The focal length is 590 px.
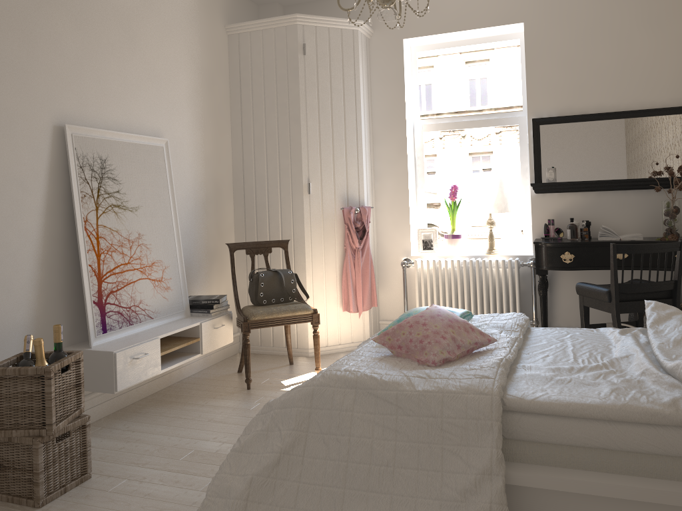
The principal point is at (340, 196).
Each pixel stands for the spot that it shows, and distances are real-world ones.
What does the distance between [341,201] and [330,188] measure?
136 millimetres

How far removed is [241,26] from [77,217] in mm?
2196

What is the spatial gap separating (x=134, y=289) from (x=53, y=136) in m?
0.96

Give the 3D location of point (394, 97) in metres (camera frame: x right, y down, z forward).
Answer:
(0.44, -0.82, 4.86)

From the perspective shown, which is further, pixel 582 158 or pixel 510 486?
pixel 582 158

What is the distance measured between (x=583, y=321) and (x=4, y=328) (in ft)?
10.6

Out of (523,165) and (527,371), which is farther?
(523,165)

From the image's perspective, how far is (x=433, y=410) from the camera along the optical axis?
1.95 m

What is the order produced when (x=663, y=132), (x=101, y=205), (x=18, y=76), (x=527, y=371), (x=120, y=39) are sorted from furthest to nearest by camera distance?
(x=663, y=132) > (x=120, y=39) > (x=101, y=205) > (x=18, y=76) > (x=527, y=371)

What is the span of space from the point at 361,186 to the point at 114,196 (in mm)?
1960

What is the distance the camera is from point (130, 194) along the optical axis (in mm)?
3454

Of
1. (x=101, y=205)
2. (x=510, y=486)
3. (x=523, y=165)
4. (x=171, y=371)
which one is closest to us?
(x=510, y=486)

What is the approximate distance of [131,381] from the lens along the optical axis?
9.89 feet

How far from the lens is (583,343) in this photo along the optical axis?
102 inches

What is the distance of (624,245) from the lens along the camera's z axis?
10.9 feet

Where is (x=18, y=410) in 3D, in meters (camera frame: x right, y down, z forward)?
(-1.27, 0.85, 2.31)

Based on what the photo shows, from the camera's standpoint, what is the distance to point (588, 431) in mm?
1841

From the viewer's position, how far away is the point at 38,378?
231cm

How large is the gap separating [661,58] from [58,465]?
4.37 meters

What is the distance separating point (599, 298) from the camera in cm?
346

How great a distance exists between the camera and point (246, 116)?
462 centimetres

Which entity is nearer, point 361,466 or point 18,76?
point 361,466

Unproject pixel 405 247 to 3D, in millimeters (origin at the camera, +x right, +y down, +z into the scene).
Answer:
(528, 423, 4828)
